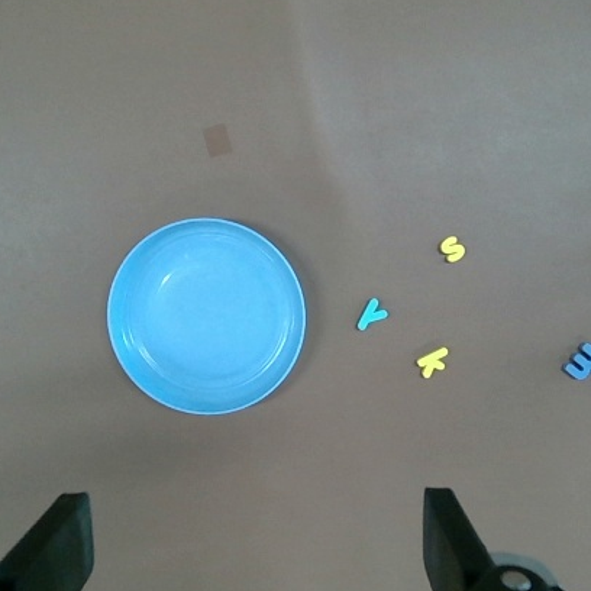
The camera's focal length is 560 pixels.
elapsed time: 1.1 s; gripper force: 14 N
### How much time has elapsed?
1.1 s

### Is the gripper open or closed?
Open

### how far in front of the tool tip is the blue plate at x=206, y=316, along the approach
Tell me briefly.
16.4 in ahead.

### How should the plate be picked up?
Grip it by the rim

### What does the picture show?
A blue plate and a few small colourful letters lie on a plain grey-brown surface, with two dark gripper fingers at the bottom edge.

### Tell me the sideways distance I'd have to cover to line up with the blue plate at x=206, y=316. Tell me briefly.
Close to 3.2 in left.

